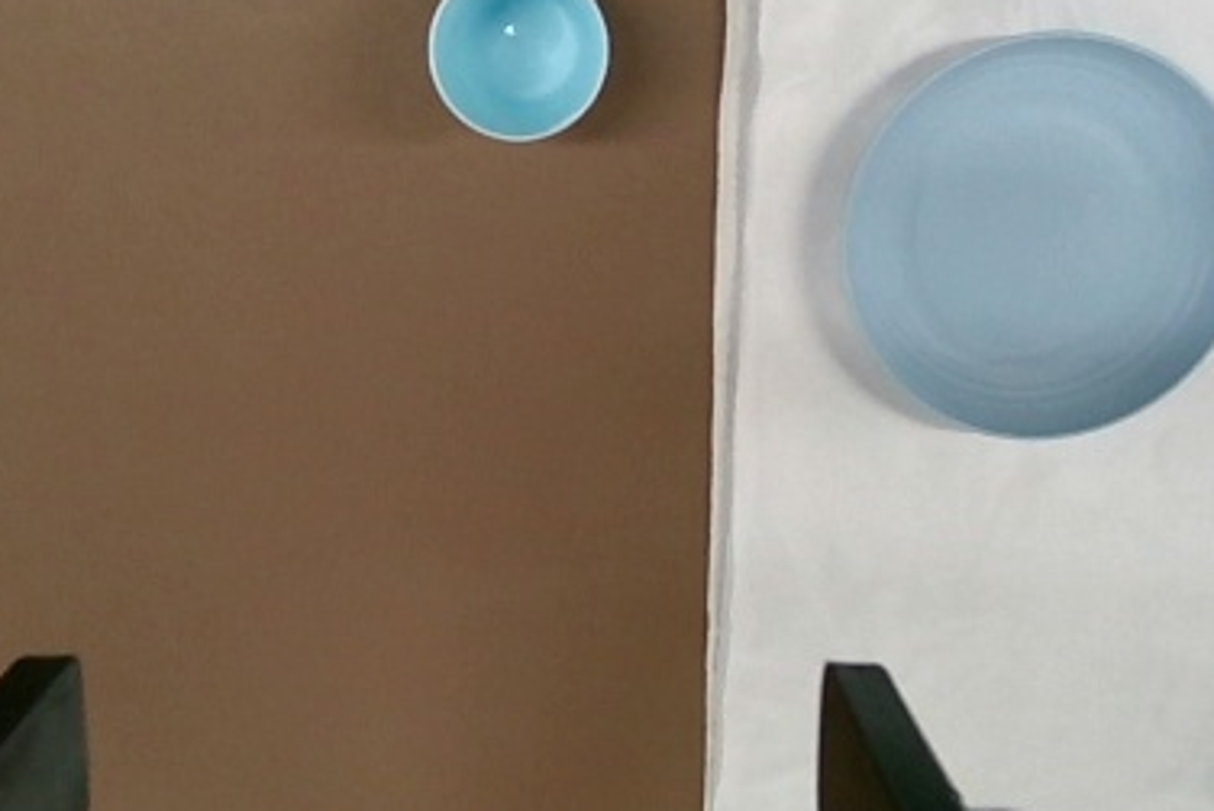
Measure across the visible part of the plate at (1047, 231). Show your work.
Physical size ≈ 19.7 cm
Opposite edges: (1047, 33), (1047, 434)
Size in the image = 434 − 33 = 401 px
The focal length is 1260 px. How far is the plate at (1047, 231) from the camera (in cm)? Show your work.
Depth = focal length × physical size / size in the image = 1260 × 19.7 / 401 = 61.9 cm
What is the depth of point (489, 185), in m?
0.626
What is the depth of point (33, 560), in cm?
66.3
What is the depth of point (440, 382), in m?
0.643
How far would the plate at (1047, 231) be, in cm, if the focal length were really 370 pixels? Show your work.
Depth = focal length × physical size / size in the image = 370 × 19.7 / 401 = 18.2 cm
